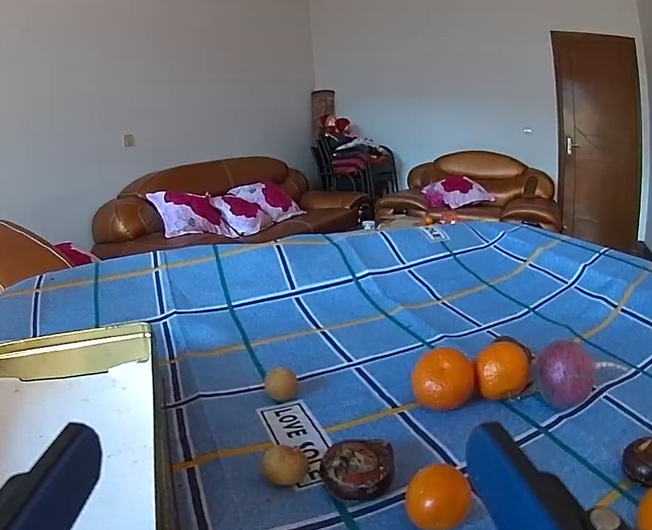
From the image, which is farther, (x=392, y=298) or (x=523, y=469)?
(x=392, y=298)

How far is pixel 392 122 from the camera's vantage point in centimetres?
441.1

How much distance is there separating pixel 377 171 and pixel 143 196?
91.94 inches

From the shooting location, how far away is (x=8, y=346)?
1.061 ft

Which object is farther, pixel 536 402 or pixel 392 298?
pixel 392 298

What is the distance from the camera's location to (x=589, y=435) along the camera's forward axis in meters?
0.257

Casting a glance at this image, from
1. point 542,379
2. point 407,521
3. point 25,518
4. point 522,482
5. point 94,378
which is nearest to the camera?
point 25,518

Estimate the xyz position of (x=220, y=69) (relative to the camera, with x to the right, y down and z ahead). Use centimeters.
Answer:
(-86.4, -170.2, 346.1)

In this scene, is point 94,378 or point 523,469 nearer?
point 523,469

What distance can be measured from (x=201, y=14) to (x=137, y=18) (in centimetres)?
67.7

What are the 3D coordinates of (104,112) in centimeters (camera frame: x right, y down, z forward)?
(-145.2, -105.8, 257.2)

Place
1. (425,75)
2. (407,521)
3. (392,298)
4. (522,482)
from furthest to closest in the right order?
(425,75) → (392,298) → (407,521) → (522,482)

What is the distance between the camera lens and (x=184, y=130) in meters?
3.187

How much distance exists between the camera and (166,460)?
0.704ft

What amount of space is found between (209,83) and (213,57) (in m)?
0.245

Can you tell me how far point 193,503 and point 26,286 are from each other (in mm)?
392

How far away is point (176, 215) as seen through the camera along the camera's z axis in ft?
8.198

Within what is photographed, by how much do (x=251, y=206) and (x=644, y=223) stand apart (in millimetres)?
3665

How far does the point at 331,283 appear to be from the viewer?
53.1cm

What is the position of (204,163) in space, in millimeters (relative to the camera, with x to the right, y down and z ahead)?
(-897, -774, 3177)

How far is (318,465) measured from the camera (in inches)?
10.09

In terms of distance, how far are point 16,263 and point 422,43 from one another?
13.731 ft

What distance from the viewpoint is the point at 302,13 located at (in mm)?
4402
